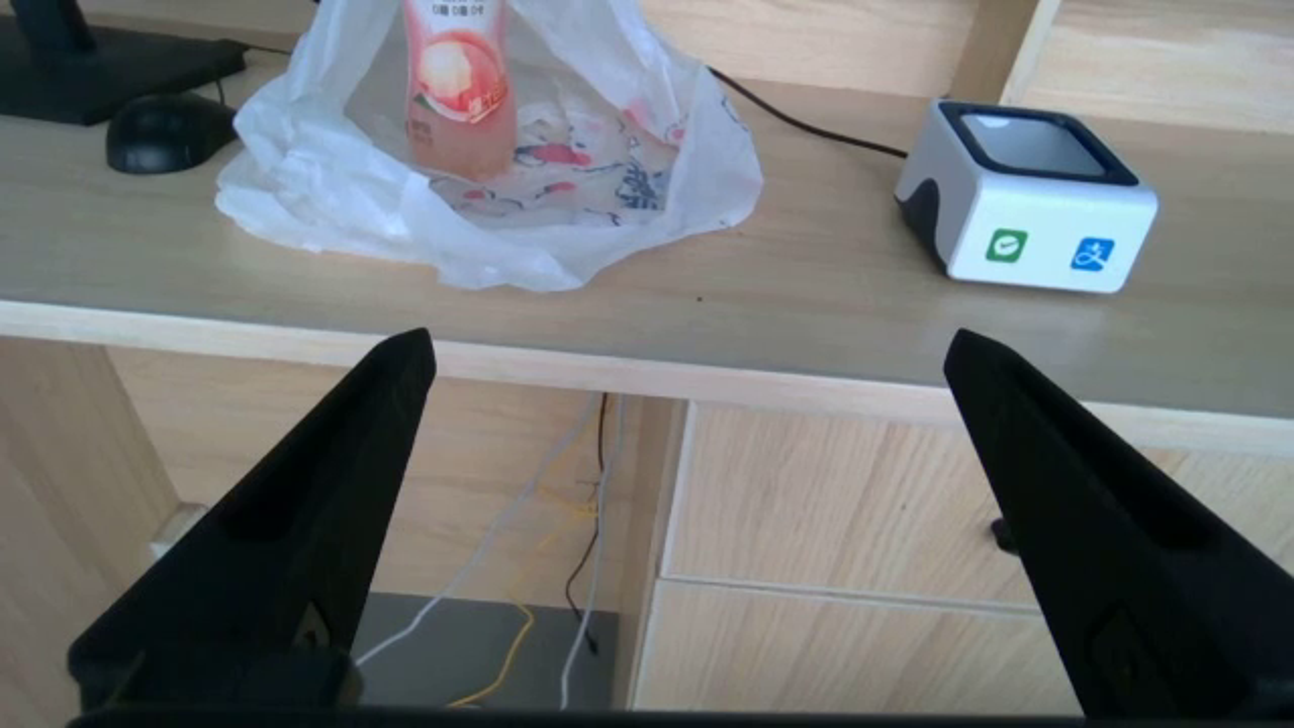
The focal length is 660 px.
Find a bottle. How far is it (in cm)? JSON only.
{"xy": [459, 92], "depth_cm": 38.0}
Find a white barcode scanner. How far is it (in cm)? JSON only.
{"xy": [1026, 205], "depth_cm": 32.9}
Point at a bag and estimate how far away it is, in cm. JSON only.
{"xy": [635, 174], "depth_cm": 38.9}
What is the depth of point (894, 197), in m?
0.427
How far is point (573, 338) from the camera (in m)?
0.292
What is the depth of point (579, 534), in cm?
103.3
